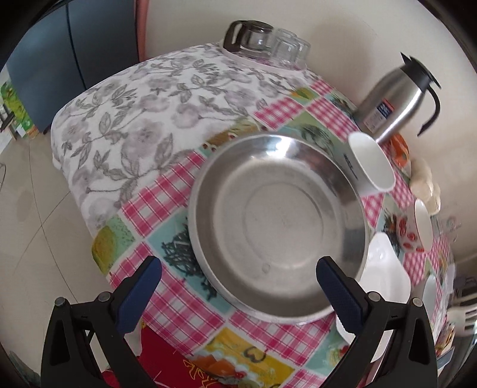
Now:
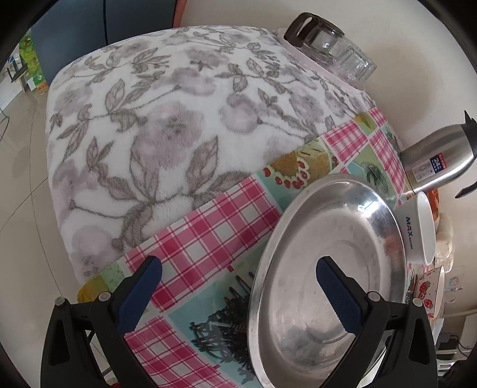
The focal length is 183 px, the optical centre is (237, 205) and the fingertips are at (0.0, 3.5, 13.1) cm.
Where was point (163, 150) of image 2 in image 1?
[140, 148]
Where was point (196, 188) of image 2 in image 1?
[161, 164]
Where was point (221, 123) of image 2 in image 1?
[173, 125]
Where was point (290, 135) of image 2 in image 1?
[223, 120]
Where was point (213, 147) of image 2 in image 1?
[169, 140]
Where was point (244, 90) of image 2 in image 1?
[188, 100]
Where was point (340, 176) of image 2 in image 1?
[254, 134]
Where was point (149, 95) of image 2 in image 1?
[127, 118]
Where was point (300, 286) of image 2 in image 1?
[240, 215]
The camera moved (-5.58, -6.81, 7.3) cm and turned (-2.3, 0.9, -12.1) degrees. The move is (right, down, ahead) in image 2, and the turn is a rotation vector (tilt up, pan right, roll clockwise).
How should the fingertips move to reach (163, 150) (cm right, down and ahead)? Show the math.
Same point in image 1: (140, 148)
Lens distortion: too large to triangulate
Depth by eye ~ 14.2 cm
Right of the camera ~ -6.3 cm
Down from the camera ~ -4.6 cm
Offset = (right, down, depth) - fingertips = (-6.3, -4.6, 14.2) - (0.0, 3.5, 13.1) = (-6.3, -8.1, 1.1) cm
Between the fingers? no
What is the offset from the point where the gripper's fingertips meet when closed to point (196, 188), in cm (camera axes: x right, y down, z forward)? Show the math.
Same point in image 1: (161, 164)
Lens distortion: too large to triangulate
Depth by eye ~ 14.1 cm
Right of the camera = (x - centre x) * depth / focal length = (196 - 237) * 14.1 / 183 = -3.2 cm
Down from the camera = (y - centre y) * depth / focal length = (188 - 205) * 14.1 / 183 = -1.3 cm
Offset = (right, down, depth) - fingertips = (-3.2, -1.3, 14.1) - (0.0, 3.5, 13.1) = (-3.2, -4.8, 1.0) cm
Between the fingers? no
